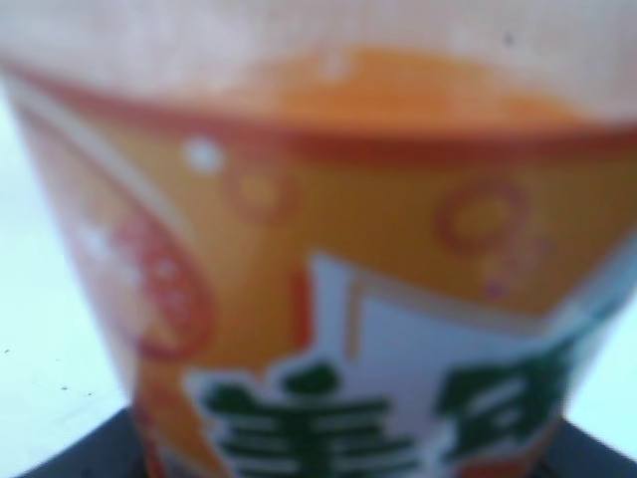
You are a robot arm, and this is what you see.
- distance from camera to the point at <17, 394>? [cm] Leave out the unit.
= 19
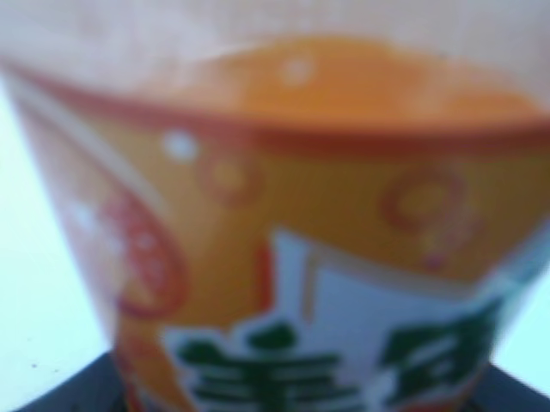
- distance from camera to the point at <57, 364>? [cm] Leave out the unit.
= 18
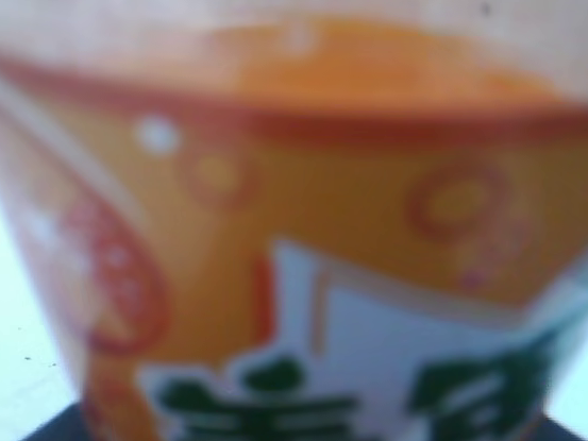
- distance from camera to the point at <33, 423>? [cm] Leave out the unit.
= 17
